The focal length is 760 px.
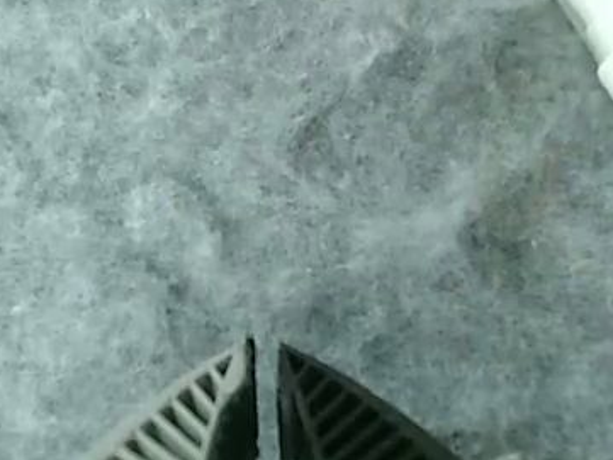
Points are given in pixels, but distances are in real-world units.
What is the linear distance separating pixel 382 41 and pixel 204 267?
0.190 ft

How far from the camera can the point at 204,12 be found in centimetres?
16.0

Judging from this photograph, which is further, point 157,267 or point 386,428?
point 157,267

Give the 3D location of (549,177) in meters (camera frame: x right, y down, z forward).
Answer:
(0.047, -0.010, 0.149)

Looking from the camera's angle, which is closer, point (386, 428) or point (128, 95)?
point (386, 428)

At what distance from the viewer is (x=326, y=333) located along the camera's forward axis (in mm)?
142

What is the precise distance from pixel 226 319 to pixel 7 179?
0.167ft

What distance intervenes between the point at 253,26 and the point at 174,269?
0.052 meters

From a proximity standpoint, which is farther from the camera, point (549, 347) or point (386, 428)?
point (549, 347)

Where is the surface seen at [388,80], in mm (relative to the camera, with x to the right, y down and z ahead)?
(16, -30, 155)

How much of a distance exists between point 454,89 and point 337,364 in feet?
0.195

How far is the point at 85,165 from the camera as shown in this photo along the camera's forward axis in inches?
5.98

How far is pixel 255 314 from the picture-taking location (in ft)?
0.471

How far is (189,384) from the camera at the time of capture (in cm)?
11.7

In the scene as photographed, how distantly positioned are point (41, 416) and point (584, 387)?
0.100m

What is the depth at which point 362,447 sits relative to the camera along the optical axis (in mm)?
104

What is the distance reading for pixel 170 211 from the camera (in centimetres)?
14.9

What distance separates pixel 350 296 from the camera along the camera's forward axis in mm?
144

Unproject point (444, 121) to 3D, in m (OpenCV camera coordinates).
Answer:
(0.027, -0.021, 0.152)

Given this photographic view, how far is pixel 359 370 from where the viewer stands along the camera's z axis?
0.141m
